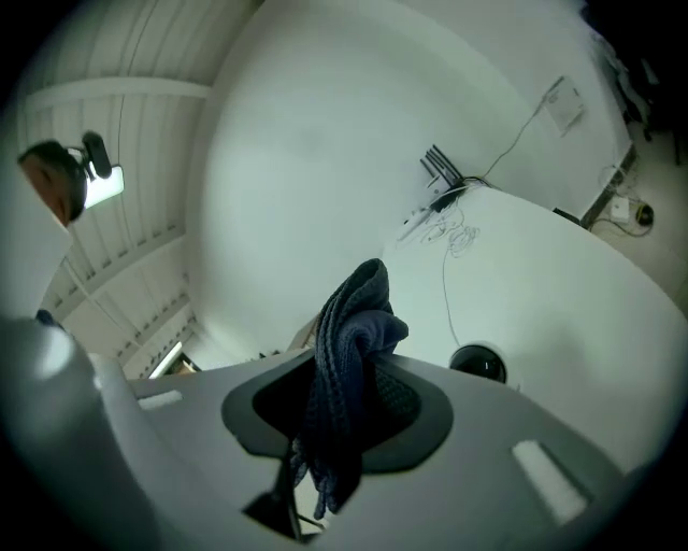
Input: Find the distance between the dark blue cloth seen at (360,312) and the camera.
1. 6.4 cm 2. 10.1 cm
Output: 2
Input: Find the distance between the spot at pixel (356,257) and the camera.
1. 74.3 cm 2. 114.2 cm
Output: 2
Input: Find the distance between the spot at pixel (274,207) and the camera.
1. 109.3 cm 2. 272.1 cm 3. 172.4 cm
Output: 1
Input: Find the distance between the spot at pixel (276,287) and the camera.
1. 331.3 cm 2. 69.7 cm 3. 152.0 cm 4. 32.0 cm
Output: 3
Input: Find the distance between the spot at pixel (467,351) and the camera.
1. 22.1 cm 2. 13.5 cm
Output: 2
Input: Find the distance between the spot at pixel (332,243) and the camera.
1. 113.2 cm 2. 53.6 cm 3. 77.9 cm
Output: 1
